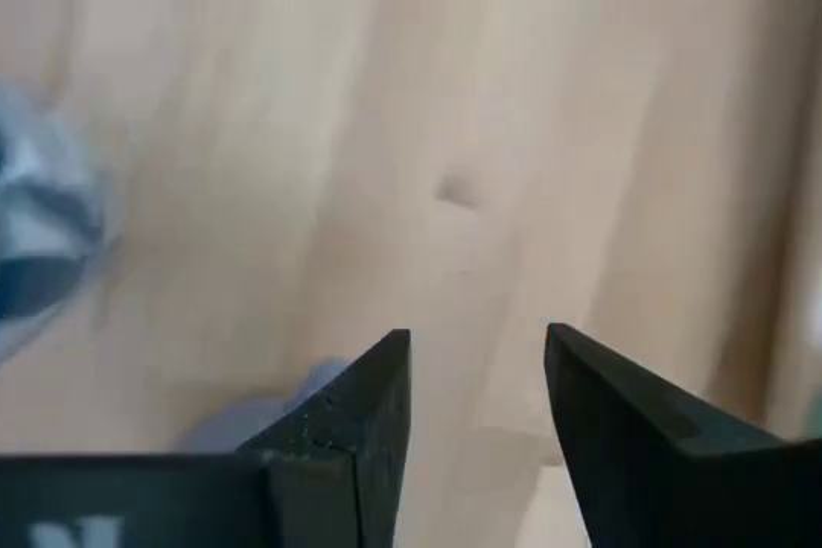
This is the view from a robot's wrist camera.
Question: Looking at the image, is the mug at pixel (8, 227) situated on the gripper's left or right? Answer in a sentence.
Answer: Relative to the gripper, the mug at pixel (8, 227) is on the left.

Question: From the camera, how far is the mug at pixel (8, 227)? A rough figure will do. Answer in a sentence.
Answer: From where the picture was taken, the mug at pixel (8, 227) is about 8 cm away.

Question: Estimate the vertical offset, in the tool frame, from the end-effector axis to the mug at pixel (8, 227). A rough figure will do. Answer in a sentence.
Answer: The up/down move of the end effector in its own frame that lines it up with the mug at pixel (8, 227) is 3 cm up.

